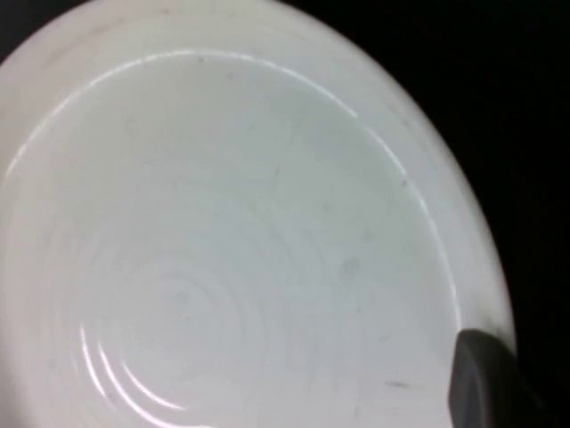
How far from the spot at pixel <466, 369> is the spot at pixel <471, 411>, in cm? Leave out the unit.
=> 0.8
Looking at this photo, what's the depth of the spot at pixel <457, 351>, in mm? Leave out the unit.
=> 115
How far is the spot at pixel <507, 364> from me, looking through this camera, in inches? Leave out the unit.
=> 3.8
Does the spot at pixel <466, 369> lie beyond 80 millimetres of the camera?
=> yes
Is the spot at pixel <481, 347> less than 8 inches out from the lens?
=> yes
